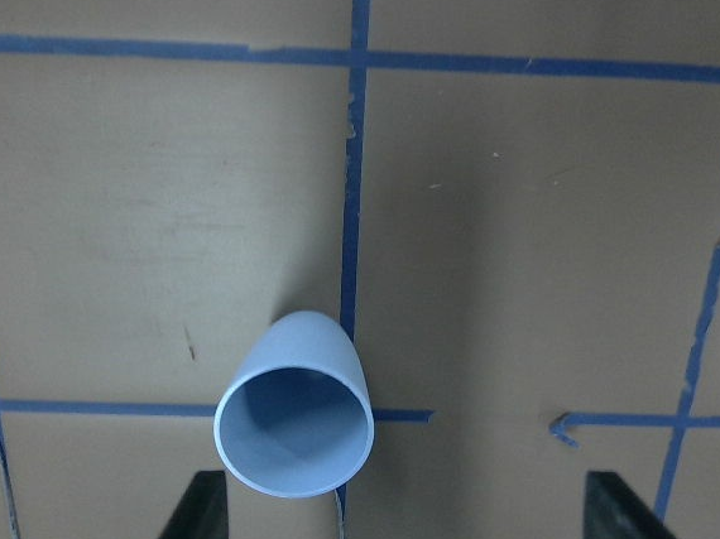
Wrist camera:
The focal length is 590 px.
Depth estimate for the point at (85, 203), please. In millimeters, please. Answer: 315 millimeters
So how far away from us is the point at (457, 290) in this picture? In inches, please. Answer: 13 inches
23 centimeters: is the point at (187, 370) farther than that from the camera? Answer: yes
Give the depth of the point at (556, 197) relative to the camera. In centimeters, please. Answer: 32 centimeters
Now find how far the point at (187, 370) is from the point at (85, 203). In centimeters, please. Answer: 11 centimeters
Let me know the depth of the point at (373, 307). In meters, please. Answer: 0.34 meters
